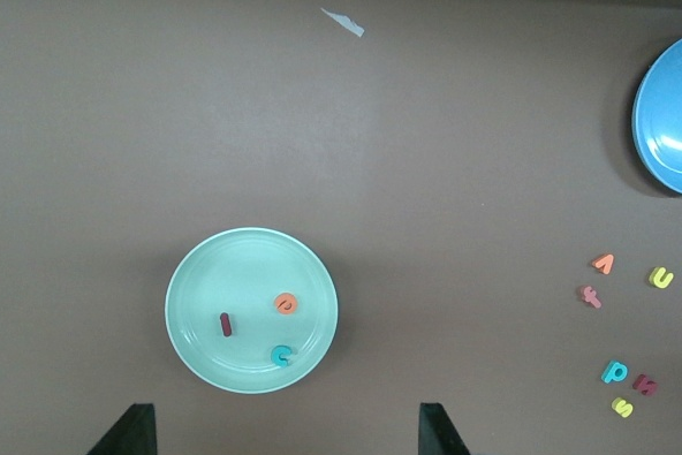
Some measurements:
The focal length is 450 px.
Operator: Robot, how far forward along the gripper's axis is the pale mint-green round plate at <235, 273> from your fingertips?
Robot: About 36.5 cm along the axis.
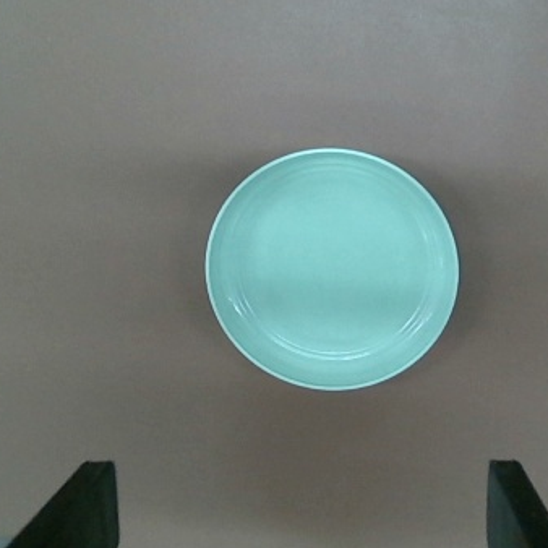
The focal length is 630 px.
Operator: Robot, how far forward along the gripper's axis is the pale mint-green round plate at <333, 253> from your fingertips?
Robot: About 34.7 cm along the axis.
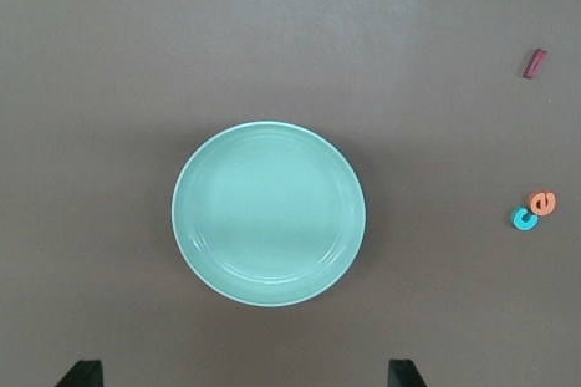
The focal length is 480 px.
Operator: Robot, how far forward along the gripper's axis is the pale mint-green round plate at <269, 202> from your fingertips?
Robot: About 34.8 cm along the axis.
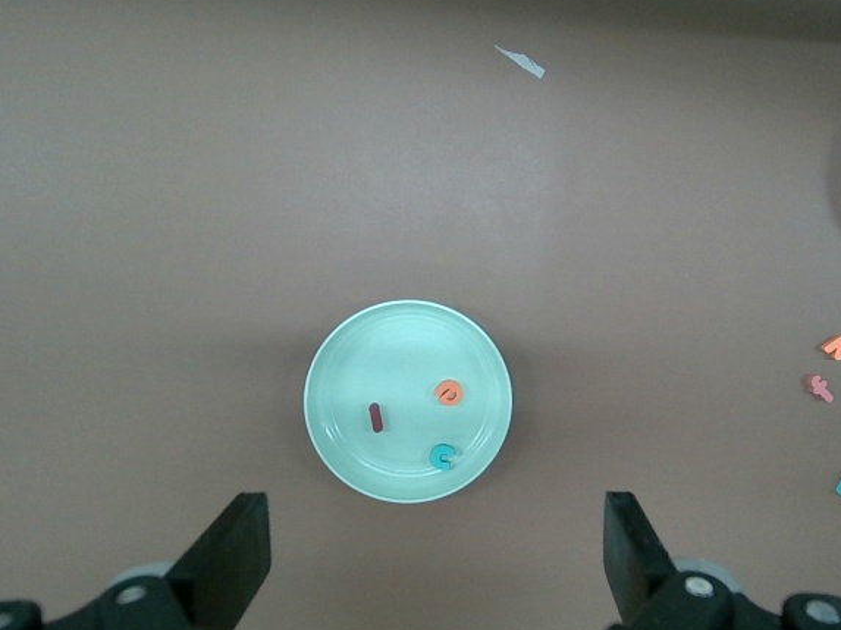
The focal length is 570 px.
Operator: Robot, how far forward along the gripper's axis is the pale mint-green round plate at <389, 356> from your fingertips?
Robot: About 39.3 cm along the axis.
